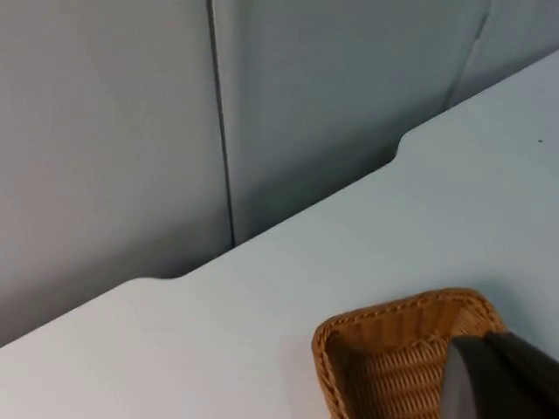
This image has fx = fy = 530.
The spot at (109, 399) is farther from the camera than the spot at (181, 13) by 12 cm.
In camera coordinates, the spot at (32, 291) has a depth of 60 cm.
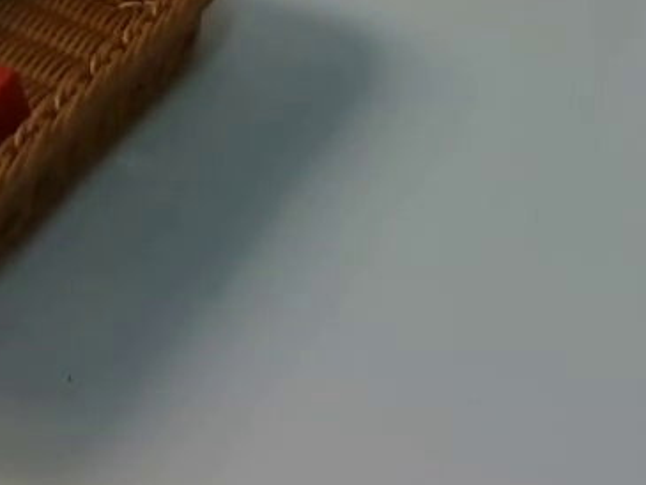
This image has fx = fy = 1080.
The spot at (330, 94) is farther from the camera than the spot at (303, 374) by 12 cm.
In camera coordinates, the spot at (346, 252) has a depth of 50 cm.
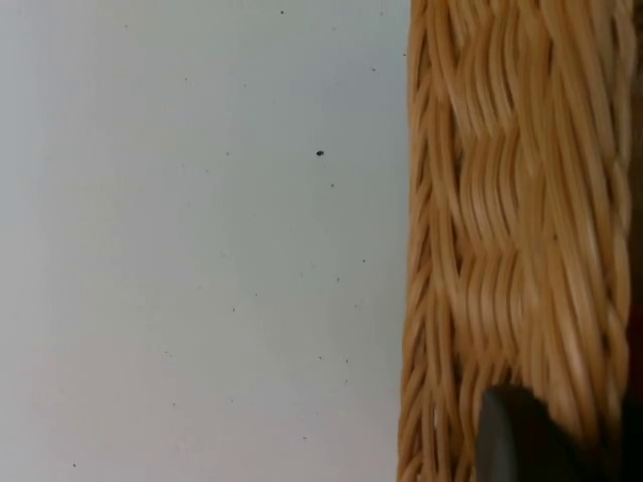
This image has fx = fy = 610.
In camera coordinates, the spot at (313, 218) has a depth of 24 cm.
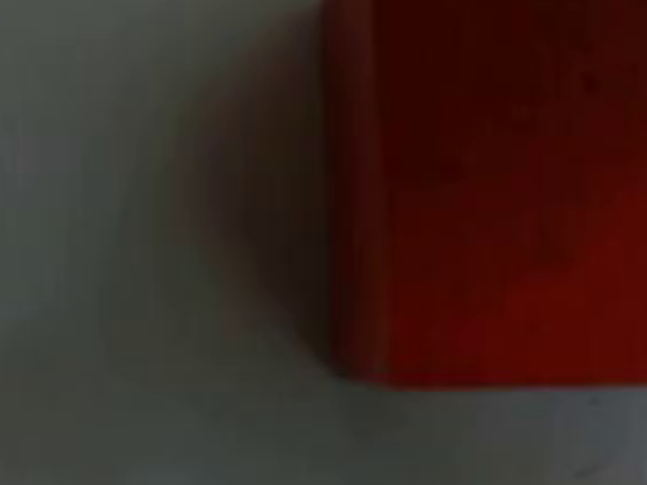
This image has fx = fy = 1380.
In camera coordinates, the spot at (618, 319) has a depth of 13 cm.
